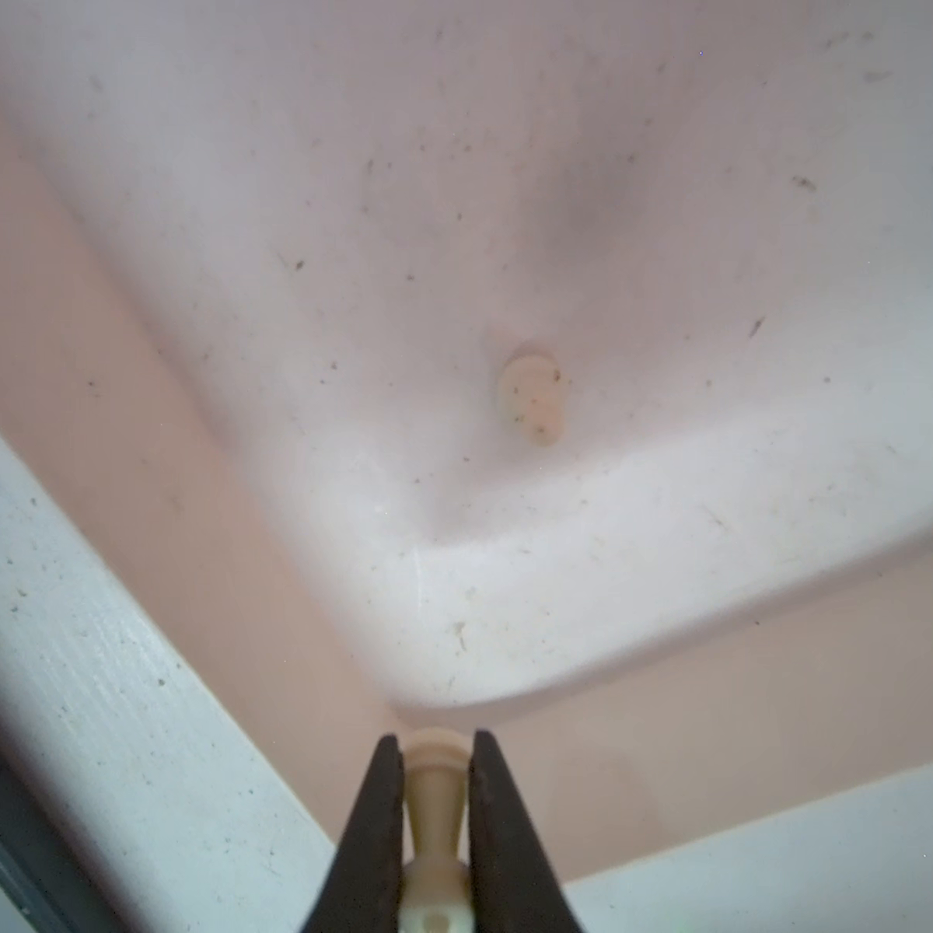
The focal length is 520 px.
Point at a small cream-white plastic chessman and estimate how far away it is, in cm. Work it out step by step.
Pixel: (533, 386)
Edges: (527, 438), (535, 353)
Span in the image = sqrt((535 - 527)^2 + (438 - 353)^2) = 85 px
Real span: about 1.8 cm
Depth = focal length * real span / span in the image = 520 * 1.8 / 85 = 11.0 cm
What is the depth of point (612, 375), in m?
0.12
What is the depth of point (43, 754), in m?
0.17
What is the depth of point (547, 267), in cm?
11.2
